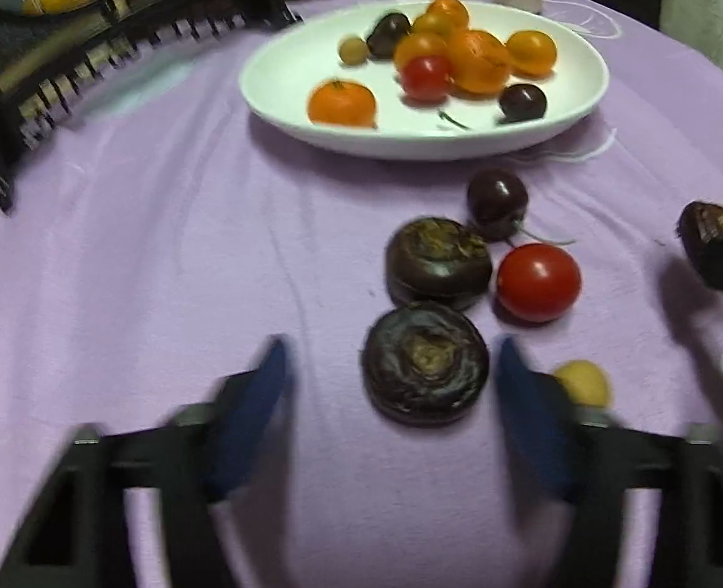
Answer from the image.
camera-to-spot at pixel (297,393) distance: 13.5 centimetres
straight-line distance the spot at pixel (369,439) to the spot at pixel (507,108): 17.4 centimetres
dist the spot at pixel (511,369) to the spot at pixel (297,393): 7.4 centimetres
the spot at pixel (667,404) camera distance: 10.7 centimetres
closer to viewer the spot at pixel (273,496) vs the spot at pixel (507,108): the spot at pixel (273,496)
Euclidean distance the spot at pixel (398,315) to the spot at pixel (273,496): 7.5 centimetres
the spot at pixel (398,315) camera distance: 12.5 centimetres
